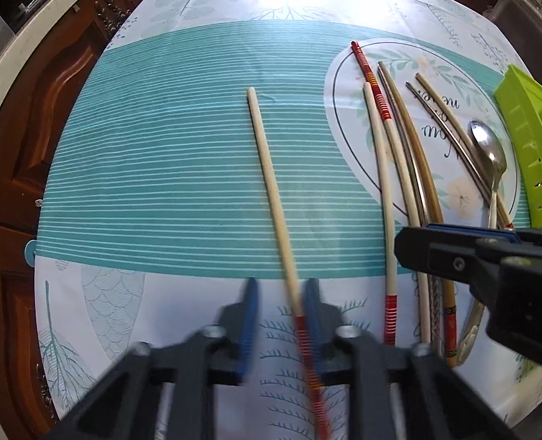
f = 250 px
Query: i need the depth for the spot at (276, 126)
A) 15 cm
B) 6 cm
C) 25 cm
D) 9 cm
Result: A
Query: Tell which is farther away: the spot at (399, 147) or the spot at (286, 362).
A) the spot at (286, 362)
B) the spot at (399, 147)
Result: B
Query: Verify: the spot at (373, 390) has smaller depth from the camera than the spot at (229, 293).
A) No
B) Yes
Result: B
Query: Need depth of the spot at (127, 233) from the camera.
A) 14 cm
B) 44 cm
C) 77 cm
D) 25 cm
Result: A
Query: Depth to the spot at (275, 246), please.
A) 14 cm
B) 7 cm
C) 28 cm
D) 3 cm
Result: A
